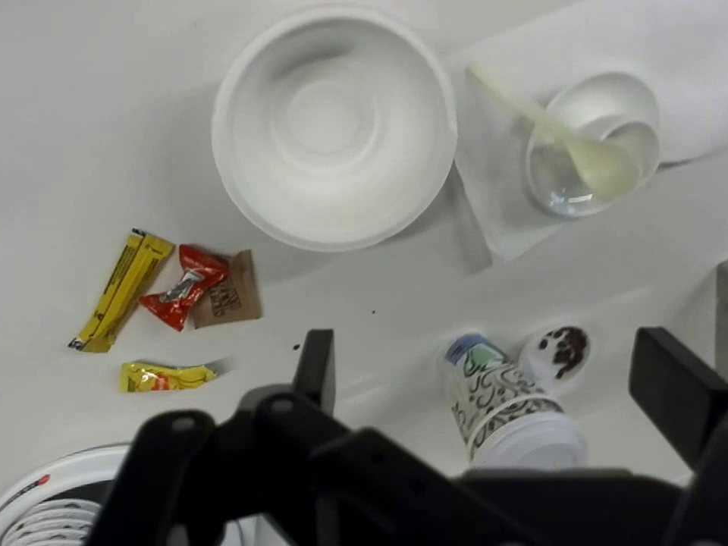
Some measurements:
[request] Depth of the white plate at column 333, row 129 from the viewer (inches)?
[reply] 16 inches
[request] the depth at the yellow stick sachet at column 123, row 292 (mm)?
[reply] 410 millimetres
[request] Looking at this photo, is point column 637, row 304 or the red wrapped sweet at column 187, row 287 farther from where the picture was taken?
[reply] point column 637, row 304
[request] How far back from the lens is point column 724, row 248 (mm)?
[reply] 563 millimetres
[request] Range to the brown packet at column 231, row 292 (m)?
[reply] 0.44 metres
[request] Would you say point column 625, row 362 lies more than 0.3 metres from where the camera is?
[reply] yep
